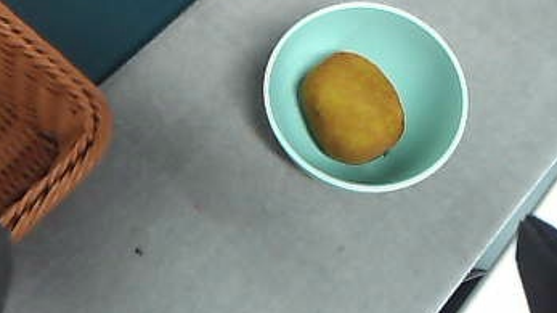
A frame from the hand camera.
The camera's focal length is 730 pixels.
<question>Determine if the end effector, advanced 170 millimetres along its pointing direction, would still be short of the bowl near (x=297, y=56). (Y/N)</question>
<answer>Y</answer>
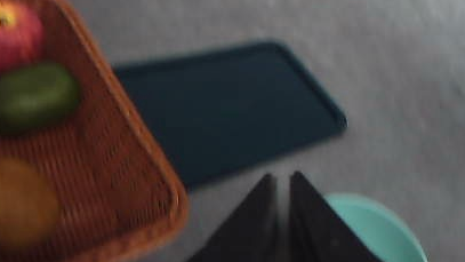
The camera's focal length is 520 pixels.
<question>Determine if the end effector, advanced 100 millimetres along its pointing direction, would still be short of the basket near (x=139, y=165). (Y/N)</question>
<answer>Y</answer>
